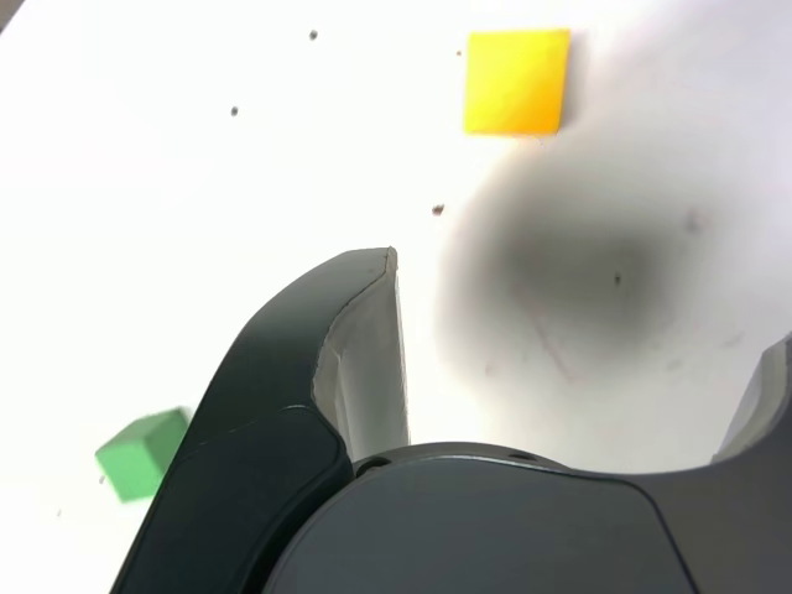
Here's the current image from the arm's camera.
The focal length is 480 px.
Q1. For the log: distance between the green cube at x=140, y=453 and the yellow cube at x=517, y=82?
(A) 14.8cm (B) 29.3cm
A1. (B) 29.3cm

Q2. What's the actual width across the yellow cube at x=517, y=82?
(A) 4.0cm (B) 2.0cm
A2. (A) 4.0cm

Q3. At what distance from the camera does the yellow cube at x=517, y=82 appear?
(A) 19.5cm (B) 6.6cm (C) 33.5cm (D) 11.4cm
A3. (A) 19.5cm

